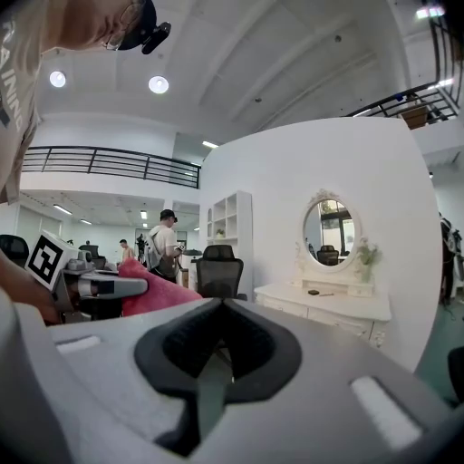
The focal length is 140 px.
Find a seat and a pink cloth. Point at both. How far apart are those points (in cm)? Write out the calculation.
Seat: pixel (219, 271), depth ≈ 146.1 cm
Pink cloth: pixel (163, 294), depth ≈ 20.9 cm
Difference in the image plane ≈ 33.7 cm
Depth difference = 146.1 − 20.9 = 125.2 cm
Total distance = √(difference in the image plane² + depth difference²) = √(33.7² + 125.2²) = 129.7 cm
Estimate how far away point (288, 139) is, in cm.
140.9
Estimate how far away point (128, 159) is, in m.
2.907
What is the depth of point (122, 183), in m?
2.818
